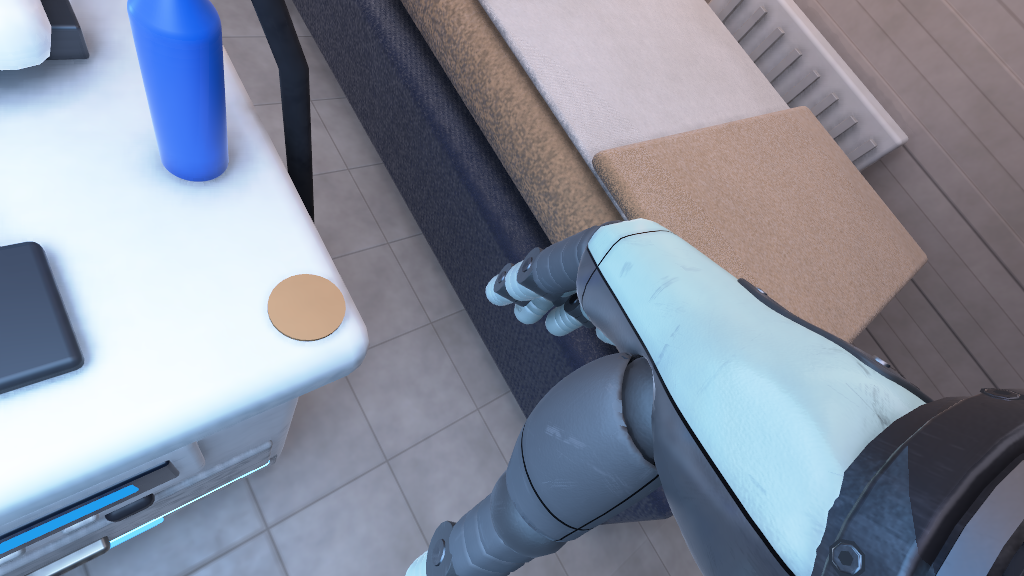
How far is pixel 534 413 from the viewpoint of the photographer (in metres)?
0.111

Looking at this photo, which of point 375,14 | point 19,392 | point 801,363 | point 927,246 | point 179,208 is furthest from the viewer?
point 927,246

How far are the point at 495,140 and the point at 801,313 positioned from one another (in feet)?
3.073

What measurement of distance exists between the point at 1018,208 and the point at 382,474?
8.548 ft

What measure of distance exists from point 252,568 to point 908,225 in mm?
2835

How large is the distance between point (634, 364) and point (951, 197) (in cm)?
275.2

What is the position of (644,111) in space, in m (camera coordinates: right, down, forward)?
(0.391, -0.521, 1.430)

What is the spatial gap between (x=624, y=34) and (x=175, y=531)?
1873 millimetres

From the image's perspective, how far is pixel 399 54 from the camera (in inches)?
60.00

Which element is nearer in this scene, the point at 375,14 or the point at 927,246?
the point at 375,14

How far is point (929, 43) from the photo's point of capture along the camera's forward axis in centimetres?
198.9

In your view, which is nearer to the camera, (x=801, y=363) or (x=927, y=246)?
(x=801, y=363)

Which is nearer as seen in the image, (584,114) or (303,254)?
(303,254)

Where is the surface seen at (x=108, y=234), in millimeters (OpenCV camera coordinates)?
(-404, -54, 486)

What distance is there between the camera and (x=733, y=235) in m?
1.257

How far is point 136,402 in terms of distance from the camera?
43.6 centimetres

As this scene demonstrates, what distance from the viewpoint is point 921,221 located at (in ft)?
7.177

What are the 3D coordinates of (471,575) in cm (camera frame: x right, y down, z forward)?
(-1.1, 7.7, 12.9)

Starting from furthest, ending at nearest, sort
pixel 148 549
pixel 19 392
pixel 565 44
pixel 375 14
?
pixel 375 14 → pixel 565 44 → pixel 148 549 → pixel 19 392

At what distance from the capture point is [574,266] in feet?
0.502

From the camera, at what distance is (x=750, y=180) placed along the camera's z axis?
1425 millimetres

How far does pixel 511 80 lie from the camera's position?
1.319m

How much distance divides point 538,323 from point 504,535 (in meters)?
1.248
